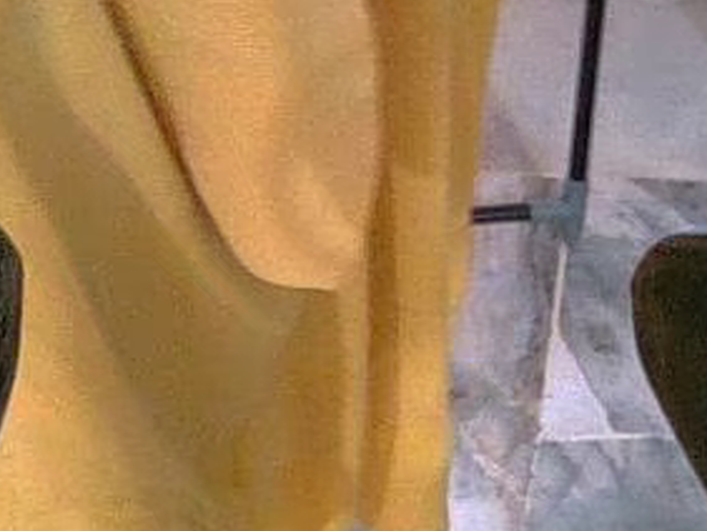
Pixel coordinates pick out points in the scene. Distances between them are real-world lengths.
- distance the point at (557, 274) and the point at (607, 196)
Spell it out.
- twelve centimetres
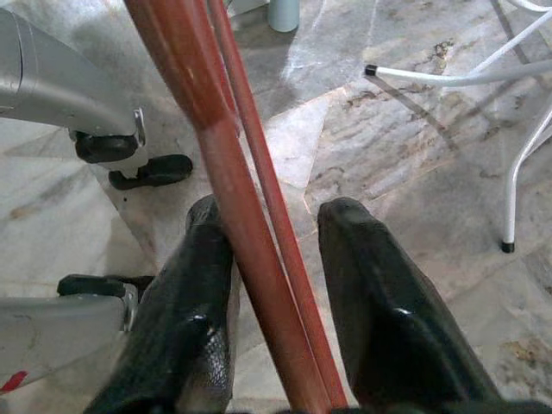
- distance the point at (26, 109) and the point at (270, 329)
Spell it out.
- forty centimetres
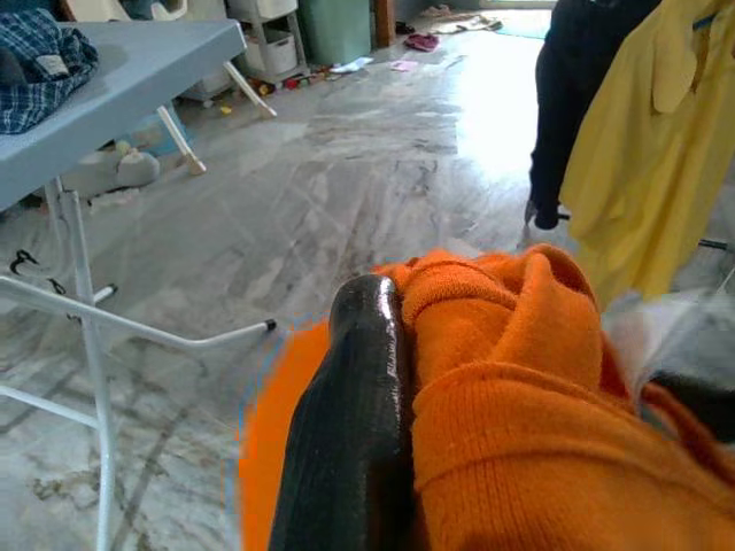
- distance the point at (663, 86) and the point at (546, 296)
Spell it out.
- eighty-one centimetres
